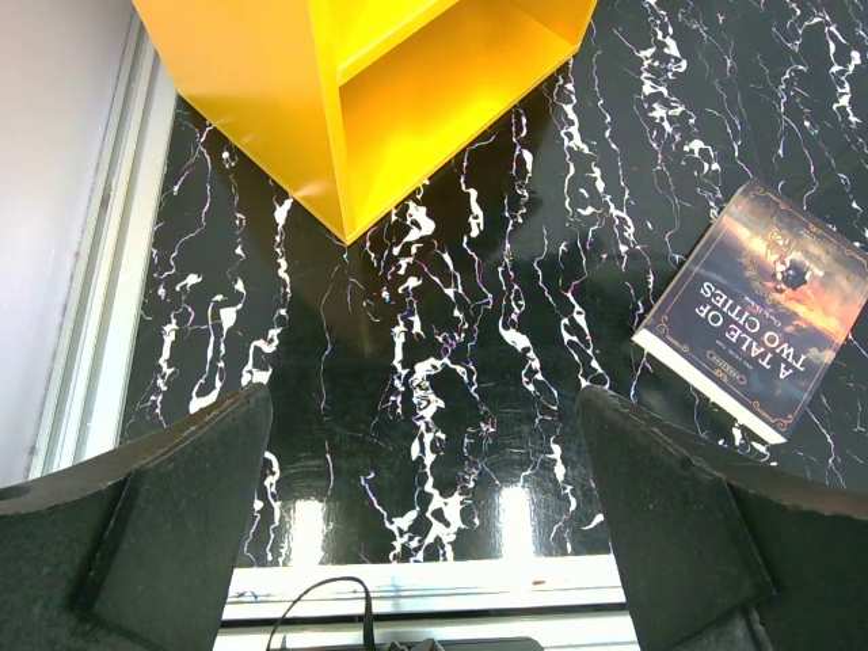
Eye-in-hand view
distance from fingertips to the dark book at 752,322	16 in.
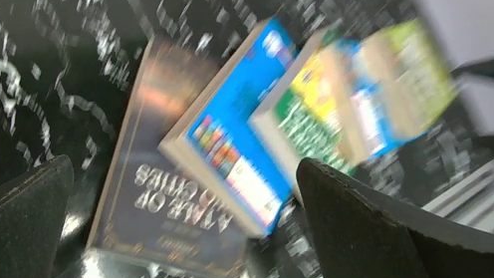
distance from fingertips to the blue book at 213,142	7 in.
